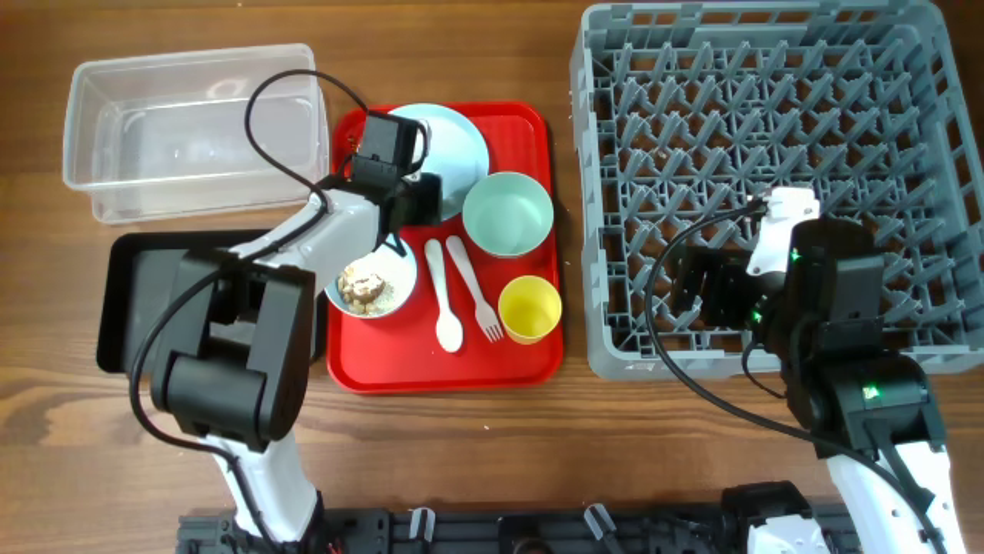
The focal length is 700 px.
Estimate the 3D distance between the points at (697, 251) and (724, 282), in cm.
3.7
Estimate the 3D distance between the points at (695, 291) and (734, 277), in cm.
3.9
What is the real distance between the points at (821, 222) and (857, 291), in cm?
6.7
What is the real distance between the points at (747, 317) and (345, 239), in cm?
35.8
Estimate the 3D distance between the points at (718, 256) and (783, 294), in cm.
8.4
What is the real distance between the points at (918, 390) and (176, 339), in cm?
51.0
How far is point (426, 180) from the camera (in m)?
0.849
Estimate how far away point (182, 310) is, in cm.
48.5
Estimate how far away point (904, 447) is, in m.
0.464
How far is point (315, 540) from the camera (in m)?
0.692
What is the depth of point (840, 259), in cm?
49.0
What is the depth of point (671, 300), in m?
0.664
